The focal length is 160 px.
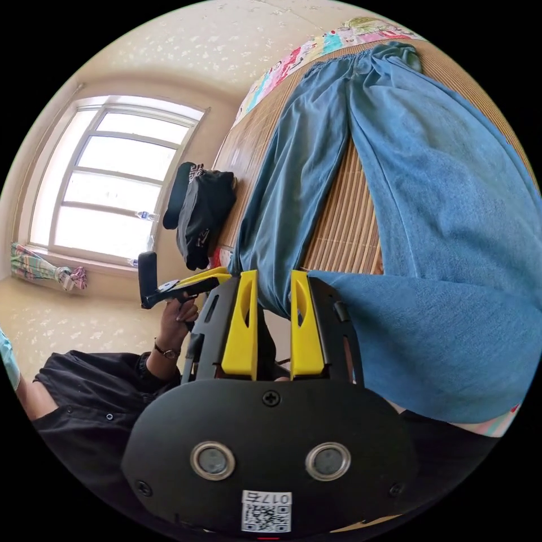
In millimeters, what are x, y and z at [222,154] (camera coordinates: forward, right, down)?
(942, -366, -909)

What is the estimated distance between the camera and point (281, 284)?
258 mm

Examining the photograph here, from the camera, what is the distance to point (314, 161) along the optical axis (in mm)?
227

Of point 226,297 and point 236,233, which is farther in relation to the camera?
point 236,233

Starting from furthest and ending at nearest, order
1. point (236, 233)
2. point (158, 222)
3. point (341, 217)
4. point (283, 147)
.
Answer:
point (158, 222), point (236, 233), point (283, 147), point (341, 217)

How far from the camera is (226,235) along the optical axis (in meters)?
0.526

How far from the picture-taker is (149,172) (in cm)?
131.0

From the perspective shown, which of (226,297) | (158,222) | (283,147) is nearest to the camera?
(226,297)

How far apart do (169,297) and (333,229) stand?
12.23 inches

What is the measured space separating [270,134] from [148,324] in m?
1.703

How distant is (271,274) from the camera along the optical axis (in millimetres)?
273

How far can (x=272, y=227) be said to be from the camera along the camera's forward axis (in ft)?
0.968

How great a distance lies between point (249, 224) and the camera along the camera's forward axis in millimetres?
374

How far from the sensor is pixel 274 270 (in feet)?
0.861

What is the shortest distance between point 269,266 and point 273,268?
19 millimetres

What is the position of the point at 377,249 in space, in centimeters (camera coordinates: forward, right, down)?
(15.7, 12.2, -3.1)

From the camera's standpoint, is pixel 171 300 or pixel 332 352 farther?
pixel 171 300

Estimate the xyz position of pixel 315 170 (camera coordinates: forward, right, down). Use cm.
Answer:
(22.9, 7.4, -18.0)

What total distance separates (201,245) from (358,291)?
22.08 inches

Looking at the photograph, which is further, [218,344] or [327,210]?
[327,210]

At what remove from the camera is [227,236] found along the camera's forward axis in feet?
1.693

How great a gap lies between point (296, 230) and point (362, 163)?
149 millimetres

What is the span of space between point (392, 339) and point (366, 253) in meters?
0.102
